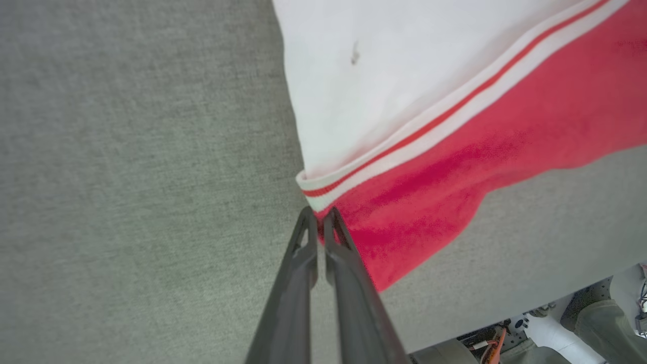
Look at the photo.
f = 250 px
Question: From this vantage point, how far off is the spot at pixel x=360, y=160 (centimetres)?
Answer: Around 9.9 centimetres.

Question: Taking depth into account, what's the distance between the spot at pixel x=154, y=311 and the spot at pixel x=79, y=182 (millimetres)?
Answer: It's about 67 millimetres.

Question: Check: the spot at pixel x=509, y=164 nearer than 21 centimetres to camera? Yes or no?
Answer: Yes.

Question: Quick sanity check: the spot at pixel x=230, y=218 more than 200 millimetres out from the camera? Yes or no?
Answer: No.

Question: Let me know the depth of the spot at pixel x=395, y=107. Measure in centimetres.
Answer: I'd estimate 9.6 centimetres.

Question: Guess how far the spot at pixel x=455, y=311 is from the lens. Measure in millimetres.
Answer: The spot at pixel x=455, y=311 sits about 159 millimetres away.

